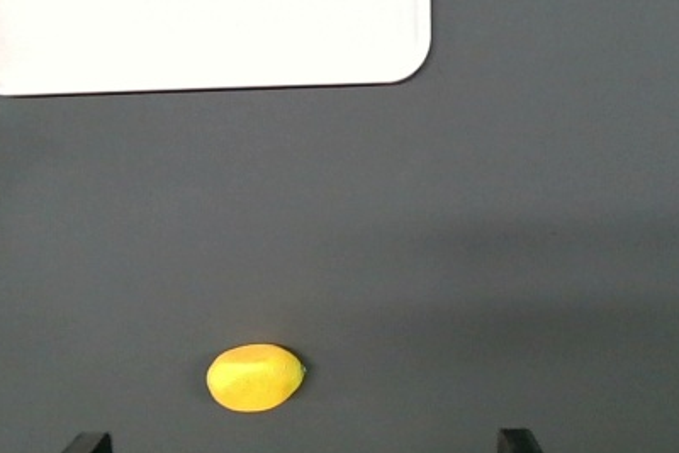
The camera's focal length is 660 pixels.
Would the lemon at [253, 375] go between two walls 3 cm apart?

No

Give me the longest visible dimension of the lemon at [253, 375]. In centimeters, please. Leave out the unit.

8.5

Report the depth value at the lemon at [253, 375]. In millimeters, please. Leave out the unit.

561

